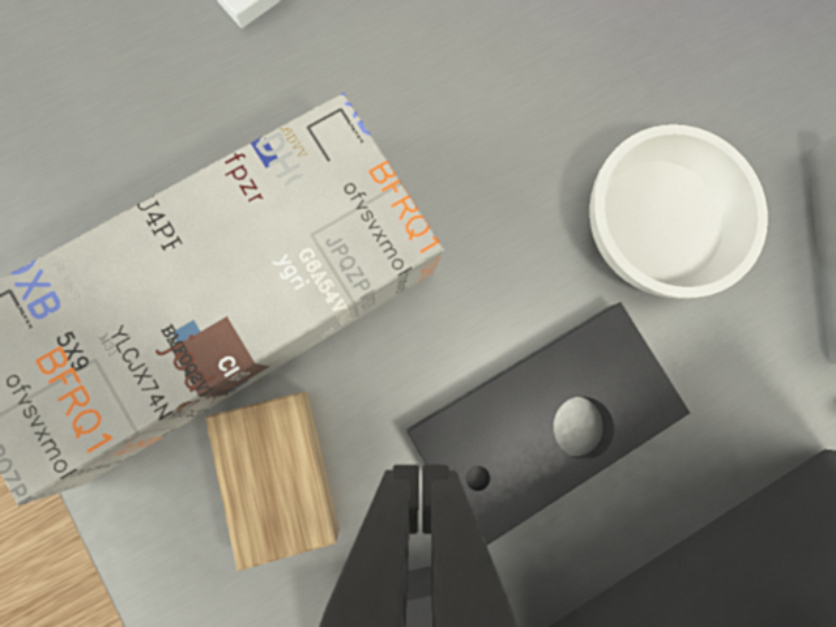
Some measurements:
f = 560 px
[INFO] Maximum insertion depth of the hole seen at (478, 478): 9 mm
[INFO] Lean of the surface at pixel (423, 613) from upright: 90°
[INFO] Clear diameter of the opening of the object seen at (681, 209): 68 mm
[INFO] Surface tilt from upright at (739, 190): 12°
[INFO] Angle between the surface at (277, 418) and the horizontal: 0°
